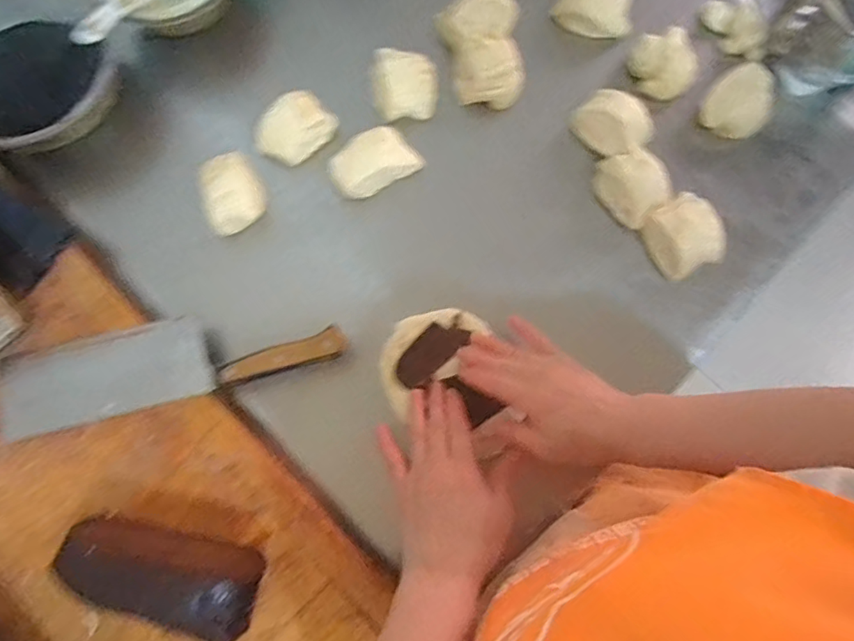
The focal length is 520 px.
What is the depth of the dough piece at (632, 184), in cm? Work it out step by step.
Opposite edges: (597, 162), (650, 214)
Actual size ≈ 7.8 cm
Apparent size = √((650 − 597)² + (214 − 162)²) = 74 px
Depth = focal length × actual size ÷ apparent size = 520 × 7.8 ÷ 74 = 54.8 cm
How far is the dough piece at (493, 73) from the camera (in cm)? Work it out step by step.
Opposite edges: (453, 73), (525, 73)
Actual size ≈ 7.9 cm
Apparent size = 525 − 453 = 72 px
Depth = focal length × actual size ÷ apparent size = 520 × 7.9 ÷ 72 = 57.1 cm
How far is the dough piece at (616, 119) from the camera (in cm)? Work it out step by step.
Opposite edges: (569, 124), (654, 124)
Actual size ≈ 9.1 cm
Apparent size = 654 − 569 = 85 px
Depth = focal length × actual size ÷ apparent size = 520 × 9.1 ÷ 85 = 55.7 cm
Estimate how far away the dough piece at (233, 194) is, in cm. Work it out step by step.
Opposite edges: (211, 158), (248, 227)
Actual size ≈ 7.8 cm
Apparent size = √((248 − 211)² + (227 − 158)²) = 78 px
Depth = focal length × actual size ÷ apparent size = 520 × 7.8 ÷ 78 = 52.0 cm
